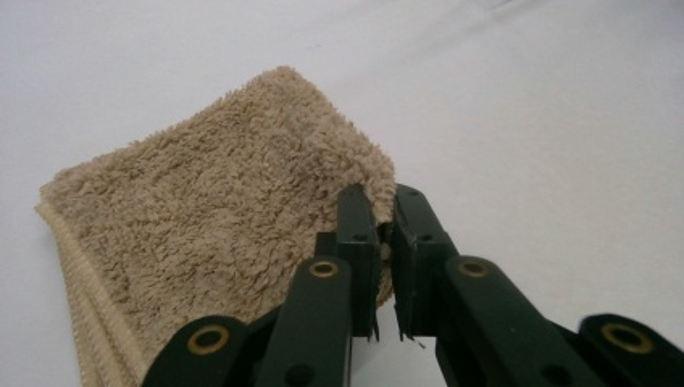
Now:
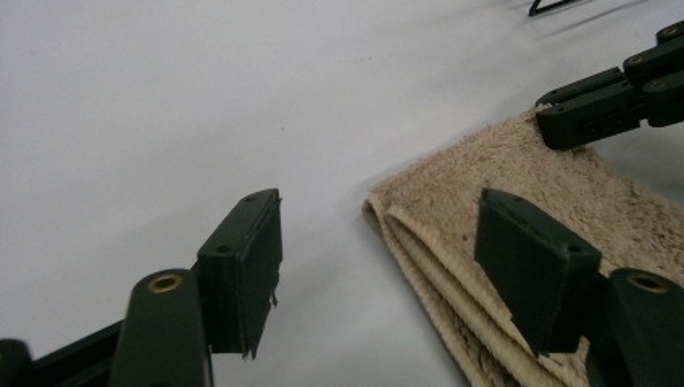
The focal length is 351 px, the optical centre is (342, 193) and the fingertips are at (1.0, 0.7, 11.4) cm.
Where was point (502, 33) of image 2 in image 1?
[459, 6]
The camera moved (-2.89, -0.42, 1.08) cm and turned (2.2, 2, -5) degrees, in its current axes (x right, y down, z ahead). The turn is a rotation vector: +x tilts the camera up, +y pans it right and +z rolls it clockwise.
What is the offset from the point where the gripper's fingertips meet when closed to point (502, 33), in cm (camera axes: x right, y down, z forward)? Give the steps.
Match in image 1: (459, 6)
Lens distortion: small
Without the rotation = (459, 6) rotated by (-2.2, -2, 5) degrees = (458, 35)
Disparity in x = 458 - 502 = -44 px
Pixels from centre = 458 - 342 = 116 px
Depth = (focal length * move right - pixels from centre * move ahead) / disparity = (351 * (-2.89) - 116 * 1.08) / (-44) = (-1014.39 - 125.28) / (-44) = -1139.67 / (-44) = 25.9 cm
Right of the camera: about 11.9 cm
Down from the camera: about -12.0 cm
Offset = (right, down, depth) - fingertips = (11.9, -12.0, 25.9) - (1.0, 0.7, 11.4) = (10.9, -12.7, 14.5) cm
Between the fingers? no
